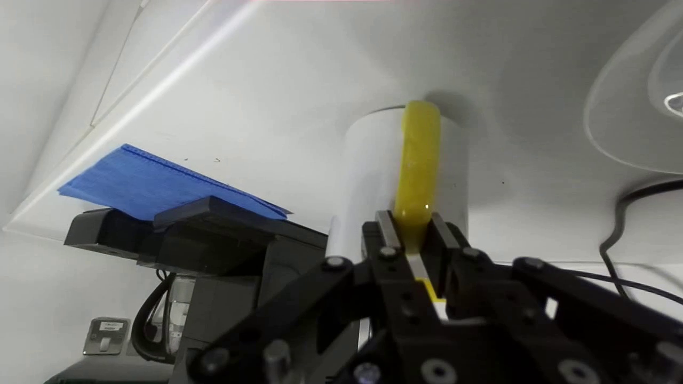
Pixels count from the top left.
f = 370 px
Query: Can u tell how long the yellow handle is
1. 4 cm
2. 1 cm
3. 2 cm
4. 7 cm
Result: 4
Query: would the yellow handle be more than 3 cm across
1. No
2. Yes
Result: 1
